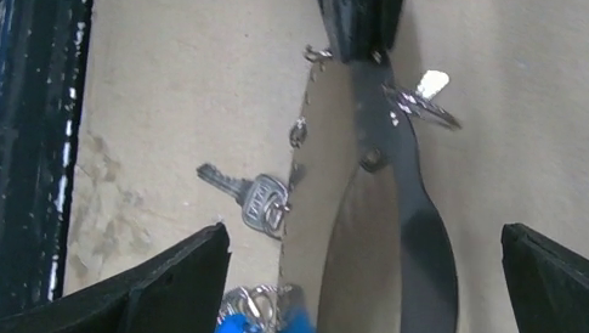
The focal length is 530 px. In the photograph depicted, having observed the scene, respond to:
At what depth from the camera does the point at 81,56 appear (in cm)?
31.9

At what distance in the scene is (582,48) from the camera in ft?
0.623

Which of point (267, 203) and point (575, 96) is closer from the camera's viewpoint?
point (575, 96)

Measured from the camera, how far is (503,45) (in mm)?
205

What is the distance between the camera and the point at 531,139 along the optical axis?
0.196 m

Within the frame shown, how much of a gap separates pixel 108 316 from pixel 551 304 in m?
0.082

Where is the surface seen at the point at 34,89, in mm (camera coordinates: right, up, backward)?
(-150, 46, -329)

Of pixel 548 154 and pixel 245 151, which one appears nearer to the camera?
pixel 548 154

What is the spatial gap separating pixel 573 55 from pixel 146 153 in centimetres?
21.2

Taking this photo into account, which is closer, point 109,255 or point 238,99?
point 238,99

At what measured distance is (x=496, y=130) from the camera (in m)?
0.203

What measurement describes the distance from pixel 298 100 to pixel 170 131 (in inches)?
2.90

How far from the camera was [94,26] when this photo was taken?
1.048 feet

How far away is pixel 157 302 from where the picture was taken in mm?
103

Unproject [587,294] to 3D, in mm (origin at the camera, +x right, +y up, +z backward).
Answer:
(50, -22, -86)

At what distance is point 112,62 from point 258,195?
0.124m

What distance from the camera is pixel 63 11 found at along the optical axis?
329mm

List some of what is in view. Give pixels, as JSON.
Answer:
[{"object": "keyring", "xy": [434, 111]}]
